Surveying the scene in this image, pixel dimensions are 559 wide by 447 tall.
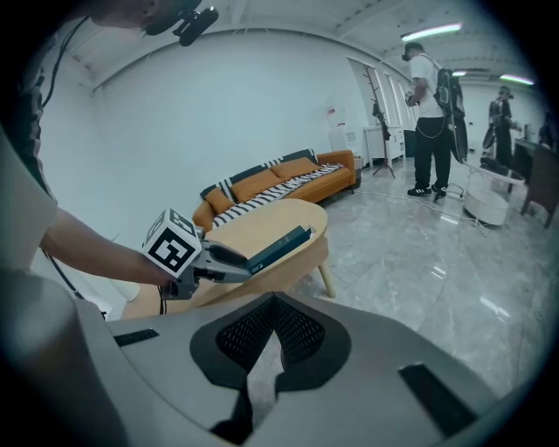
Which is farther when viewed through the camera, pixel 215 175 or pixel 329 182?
pixel 215 175

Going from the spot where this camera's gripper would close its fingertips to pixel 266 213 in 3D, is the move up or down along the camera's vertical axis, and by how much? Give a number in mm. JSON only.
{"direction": "up", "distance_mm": 116}

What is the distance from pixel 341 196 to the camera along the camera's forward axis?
1.536 meters

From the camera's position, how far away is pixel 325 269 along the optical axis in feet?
1.728

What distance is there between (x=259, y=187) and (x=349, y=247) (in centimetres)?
95.7

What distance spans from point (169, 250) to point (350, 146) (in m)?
2.262

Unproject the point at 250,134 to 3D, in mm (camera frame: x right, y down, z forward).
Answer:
(-306, -1092, 1353)

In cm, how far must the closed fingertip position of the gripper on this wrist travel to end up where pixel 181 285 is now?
17.0

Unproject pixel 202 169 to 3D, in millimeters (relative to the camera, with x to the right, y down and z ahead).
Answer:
(-830, -637, 1300)

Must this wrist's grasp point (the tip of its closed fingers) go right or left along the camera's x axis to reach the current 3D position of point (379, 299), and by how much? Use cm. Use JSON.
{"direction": "right", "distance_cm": 50.9}

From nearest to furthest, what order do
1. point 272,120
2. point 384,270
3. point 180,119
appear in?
1. point 384,270
2. point 180,119
3. point 272,120

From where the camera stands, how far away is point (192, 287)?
18.8 centimetres

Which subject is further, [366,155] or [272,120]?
[366,155]

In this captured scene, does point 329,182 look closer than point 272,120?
Yes

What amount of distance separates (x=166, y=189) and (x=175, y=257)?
157.7 cm

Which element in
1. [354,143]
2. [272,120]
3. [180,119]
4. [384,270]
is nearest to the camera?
[384,270]

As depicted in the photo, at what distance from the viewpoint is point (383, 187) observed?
1381mm

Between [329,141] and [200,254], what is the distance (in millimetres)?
2271

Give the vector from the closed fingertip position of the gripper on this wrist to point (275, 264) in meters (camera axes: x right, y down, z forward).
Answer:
(0.005, 0.043, 0.220)

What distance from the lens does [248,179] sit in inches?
53.65

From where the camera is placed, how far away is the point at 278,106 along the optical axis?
52.27 inches

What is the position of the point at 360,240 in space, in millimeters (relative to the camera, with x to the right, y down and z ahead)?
(610, 102, 860)

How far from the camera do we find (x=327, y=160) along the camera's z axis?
1.491 m

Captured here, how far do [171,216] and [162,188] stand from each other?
5.129ft

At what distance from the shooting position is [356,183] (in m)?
1.578

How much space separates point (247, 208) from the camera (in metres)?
1.099

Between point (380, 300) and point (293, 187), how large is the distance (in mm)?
1055
